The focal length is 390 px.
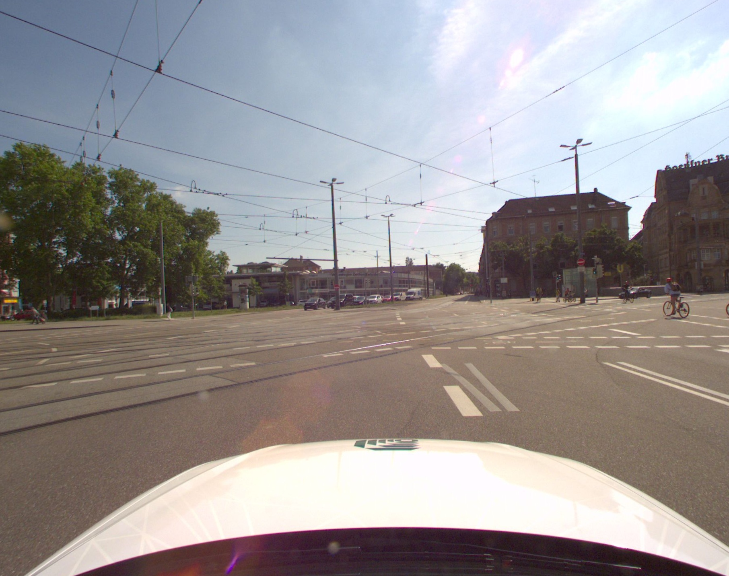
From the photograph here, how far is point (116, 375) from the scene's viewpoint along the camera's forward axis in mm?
8269

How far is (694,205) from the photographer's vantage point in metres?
70.3

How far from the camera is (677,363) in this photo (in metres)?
7.31

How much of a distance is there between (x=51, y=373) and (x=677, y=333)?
17.0 meters

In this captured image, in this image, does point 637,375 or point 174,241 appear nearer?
point 637,375

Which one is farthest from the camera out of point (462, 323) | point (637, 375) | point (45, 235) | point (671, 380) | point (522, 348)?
point (45, 235)

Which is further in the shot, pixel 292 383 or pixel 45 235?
pixel 45 235

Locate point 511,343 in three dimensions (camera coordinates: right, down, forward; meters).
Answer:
(4.04, 1.50, 10.48)

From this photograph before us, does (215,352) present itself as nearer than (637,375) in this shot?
No

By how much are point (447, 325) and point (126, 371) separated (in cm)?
1182

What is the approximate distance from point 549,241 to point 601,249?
43.2 feet

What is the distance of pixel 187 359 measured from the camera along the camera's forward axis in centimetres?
1020

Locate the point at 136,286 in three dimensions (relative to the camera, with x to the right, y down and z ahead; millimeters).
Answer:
(-33271, -86, 58709)

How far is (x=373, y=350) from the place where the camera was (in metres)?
10.1

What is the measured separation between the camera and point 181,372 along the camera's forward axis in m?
8.20

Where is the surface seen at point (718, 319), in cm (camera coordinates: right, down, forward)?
(1463, 129, 1544)

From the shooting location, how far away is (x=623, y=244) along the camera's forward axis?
2736 inches

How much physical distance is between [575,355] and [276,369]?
21.2 ft

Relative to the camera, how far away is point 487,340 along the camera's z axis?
439 inches

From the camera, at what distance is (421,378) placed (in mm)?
6645

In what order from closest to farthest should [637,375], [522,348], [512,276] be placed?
[637,375] < [522,348] < [512,276]

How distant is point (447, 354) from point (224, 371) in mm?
4873

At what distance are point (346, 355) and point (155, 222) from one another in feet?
172
